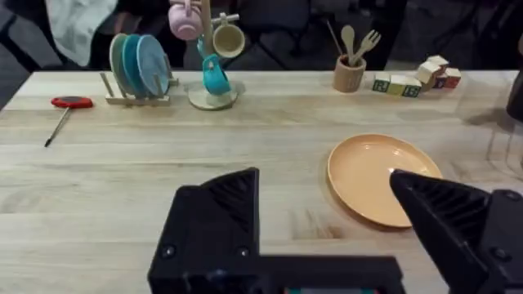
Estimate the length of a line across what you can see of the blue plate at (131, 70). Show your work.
Actual size ≈ 10.6 cm
Edges: (129, 35), (137, 94)
Apparent size = √((137 − 129)² + (94 − 35)²) = 60 px
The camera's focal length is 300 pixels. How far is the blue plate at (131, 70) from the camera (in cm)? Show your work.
Depth = focal length × actual size / apparent size = 300 × 10.6 / 60 = 53.0 cm
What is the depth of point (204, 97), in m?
0.61
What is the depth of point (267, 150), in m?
0.53
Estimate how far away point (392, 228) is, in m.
0.43
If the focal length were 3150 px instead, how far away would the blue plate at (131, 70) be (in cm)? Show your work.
Depth = focal length × actual size / apparent size = 3150 × 10.6 / 60 = 556.5 cm
